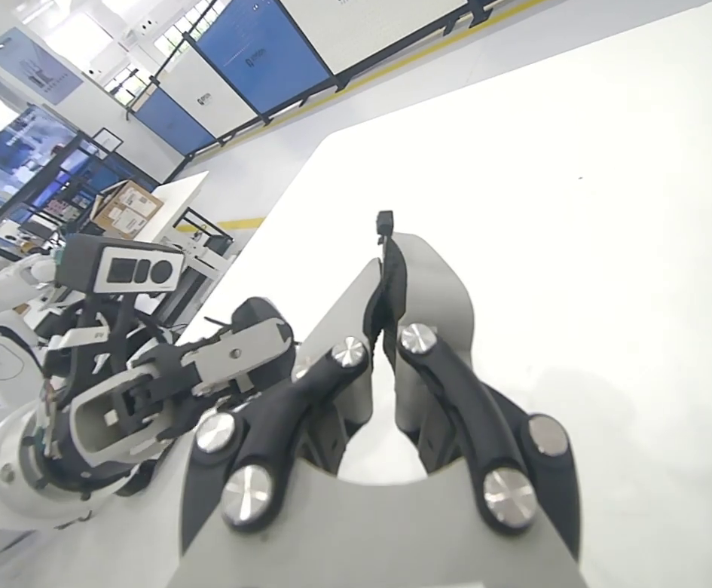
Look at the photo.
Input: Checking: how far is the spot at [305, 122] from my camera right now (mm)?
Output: 2958 millimetres.
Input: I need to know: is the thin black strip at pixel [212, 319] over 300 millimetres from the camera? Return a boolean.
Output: True
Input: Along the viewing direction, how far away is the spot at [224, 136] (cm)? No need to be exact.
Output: 421 centimetres.
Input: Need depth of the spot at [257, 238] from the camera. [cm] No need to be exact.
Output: 63 centimetres.
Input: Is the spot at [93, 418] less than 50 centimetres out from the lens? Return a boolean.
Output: True
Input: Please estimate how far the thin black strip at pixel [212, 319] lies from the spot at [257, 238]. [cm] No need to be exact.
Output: 16 centimetres.
